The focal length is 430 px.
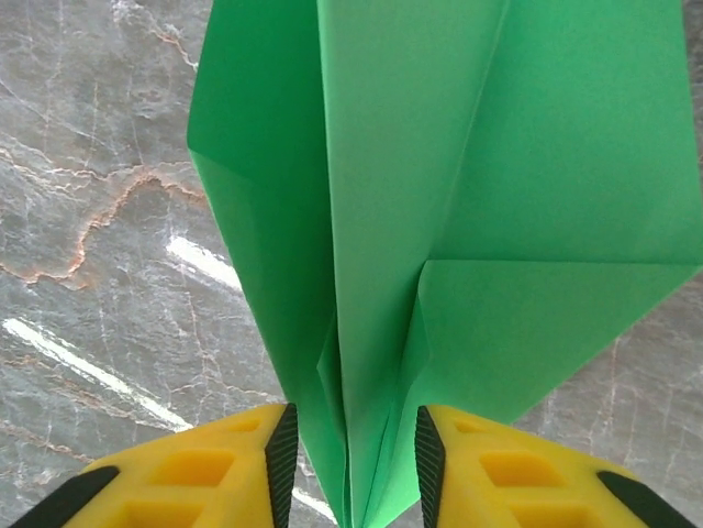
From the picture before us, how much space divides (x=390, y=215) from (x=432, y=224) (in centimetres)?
1.2

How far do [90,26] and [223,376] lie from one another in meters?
0.102

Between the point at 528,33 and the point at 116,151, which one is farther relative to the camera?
the point at 116,151

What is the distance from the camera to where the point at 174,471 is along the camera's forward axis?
0.067m

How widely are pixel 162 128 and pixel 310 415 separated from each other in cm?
8.4

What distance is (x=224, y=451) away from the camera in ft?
0.225

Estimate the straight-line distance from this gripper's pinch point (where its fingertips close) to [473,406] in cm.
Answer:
3.3

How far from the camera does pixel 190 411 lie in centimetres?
13.5

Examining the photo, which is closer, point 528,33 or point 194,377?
point 528,33

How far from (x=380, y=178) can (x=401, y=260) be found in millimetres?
19

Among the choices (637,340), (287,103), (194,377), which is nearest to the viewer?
(287,103)

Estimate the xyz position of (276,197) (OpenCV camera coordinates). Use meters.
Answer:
(-0.015, -0.011, 0.079)

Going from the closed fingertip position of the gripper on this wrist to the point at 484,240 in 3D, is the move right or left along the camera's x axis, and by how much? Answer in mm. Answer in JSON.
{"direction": "right", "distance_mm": 28}

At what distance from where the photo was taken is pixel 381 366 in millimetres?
101

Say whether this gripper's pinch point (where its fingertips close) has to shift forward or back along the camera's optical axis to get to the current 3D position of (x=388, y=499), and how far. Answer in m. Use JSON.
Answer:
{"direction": "forward", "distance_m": 0.024}

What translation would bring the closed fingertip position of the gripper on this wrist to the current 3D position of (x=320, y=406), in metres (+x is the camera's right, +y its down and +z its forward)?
(-0.009, 0.000, 0.011)

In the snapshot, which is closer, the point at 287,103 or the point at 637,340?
the point at 287,103

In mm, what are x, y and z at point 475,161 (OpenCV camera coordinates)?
(24, -20, 88)

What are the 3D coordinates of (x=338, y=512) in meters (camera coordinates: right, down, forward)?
(-0.005, 0.073, 0.123)

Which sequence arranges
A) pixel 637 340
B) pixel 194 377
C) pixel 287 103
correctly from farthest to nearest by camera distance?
pixel 194 377
pixel 637 340
pixel 287 103

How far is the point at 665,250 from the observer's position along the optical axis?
0.096 meters

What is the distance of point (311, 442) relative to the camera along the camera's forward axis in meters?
0.109

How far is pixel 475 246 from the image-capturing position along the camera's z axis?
93 mm

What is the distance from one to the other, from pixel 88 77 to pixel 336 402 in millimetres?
107

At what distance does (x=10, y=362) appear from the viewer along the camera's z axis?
144mm

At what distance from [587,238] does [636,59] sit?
0.037 meters

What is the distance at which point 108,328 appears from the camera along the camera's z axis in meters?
0.133
